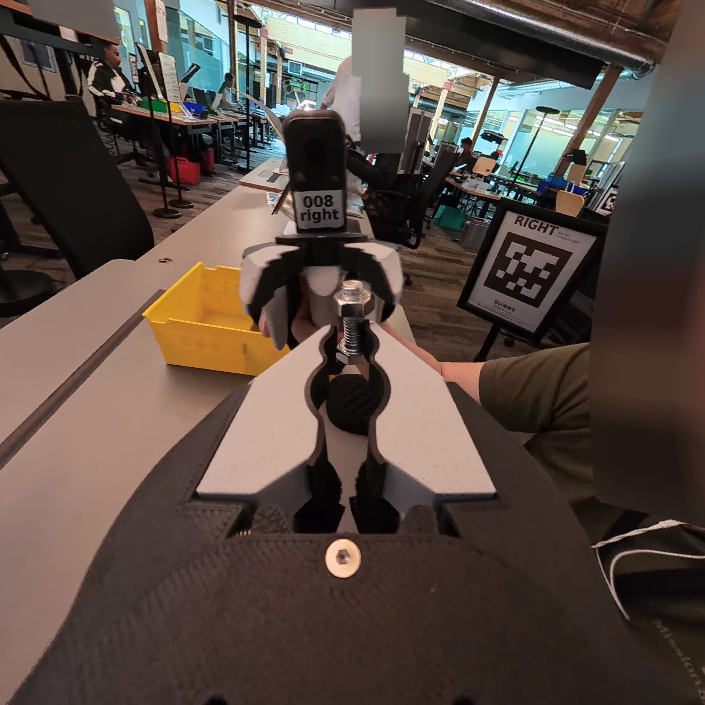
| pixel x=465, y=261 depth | 369.4 centimetres |
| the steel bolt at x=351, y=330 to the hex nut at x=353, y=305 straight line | 1.3 centimetres |
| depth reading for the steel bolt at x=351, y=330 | 13.1 centimetres |
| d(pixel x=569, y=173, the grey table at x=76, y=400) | 579.5 centimetres |
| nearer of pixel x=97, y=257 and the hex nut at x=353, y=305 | the hex nut at x=353, y=305 |
